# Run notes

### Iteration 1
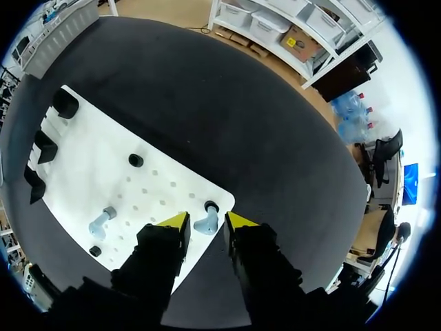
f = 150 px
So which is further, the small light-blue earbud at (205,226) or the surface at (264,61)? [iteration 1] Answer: The surface at (264,61).
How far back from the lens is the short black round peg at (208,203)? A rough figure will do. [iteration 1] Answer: 124 millimetres.

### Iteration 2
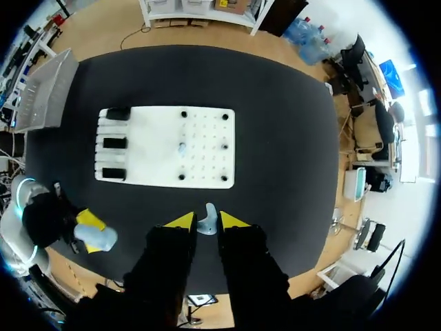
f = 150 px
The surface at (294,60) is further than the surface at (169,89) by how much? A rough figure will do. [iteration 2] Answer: 906 millimetres.
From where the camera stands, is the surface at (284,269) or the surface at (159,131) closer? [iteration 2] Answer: The surface at (159,131).

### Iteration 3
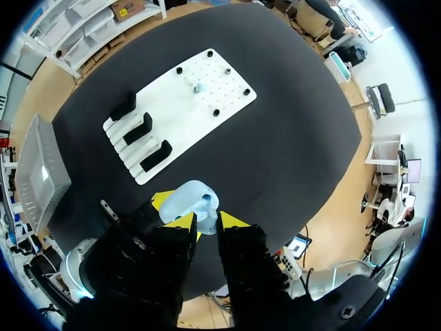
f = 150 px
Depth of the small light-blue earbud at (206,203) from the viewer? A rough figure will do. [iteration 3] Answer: 113 millimetres.
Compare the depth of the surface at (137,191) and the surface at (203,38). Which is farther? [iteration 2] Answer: The surface at (203,38).
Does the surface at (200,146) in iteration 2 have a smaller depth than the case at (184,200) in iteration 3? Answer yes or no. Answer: No.
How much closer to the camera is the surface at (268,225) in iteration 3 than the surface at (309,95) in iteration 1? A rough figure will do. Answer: 865 millimetres.
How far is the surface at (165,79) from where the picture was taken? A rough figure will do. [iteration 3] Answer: 251 millimetres.
